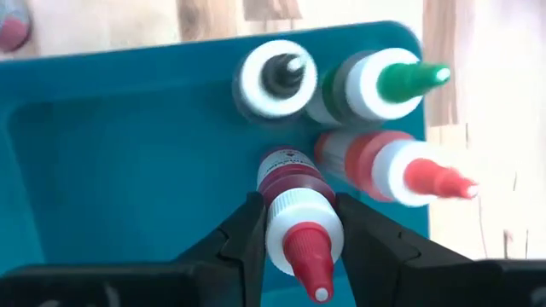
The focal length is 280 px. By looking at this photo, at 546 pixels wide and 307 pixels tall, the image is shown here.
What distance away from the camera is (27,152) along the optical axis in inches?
7.05

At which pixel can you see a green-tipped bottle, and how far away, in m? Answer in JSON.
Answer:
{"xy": [384, 88], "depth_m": 0.102}

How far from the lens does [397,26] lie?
0.441 feet

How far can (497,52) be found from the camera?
0.710ft

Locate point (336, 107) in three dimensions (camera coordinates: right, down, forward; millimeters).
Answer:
(30, -23, 131)

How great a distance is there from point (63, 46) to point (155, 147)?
0.279 feet

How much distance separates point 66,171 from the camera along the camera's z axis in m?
0.185

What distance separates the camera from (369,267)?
0.073m

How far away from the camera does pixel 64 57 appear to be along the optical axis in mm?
116

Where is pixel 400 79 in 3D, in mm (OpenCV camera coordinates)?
(44, -26, 96)

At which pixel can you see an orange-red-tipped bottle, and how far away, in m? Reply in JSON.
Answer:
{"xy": [401, 174], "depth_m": 0.111}

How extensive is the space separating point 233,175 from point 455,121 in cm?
18.0

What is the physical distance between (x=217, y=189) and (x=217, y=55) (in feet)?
0.330

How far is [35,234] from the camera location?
186 mm

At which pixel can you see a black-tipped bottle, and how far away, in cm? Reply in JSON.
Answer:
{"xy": [275, 78], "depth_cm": 9.6}

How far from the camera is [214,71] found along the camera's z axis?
0.540 feet

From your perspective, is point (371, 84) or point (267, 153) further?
point (267, 153)

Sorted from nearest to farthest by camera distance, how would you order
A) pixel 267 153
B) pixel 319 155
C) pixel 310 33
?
pixel 310 33 < pixel 267 153 < pixel 319 155

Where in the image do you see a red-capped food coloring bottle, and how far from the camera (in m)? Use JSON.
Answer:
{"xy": [294, 217], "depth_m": 0.089}

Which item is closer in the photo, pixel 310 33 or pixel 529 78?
pixel 310 33
